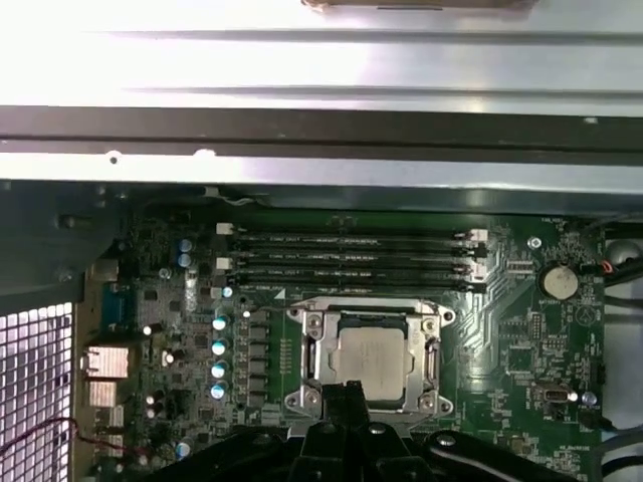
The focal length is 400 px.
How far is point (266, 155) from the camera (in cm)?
9.7
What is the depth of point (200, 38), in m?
0.27
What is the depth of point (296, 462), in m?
0.09
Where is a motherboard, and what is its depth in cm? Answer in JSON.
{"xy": [463, 318], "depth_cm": 24.4}
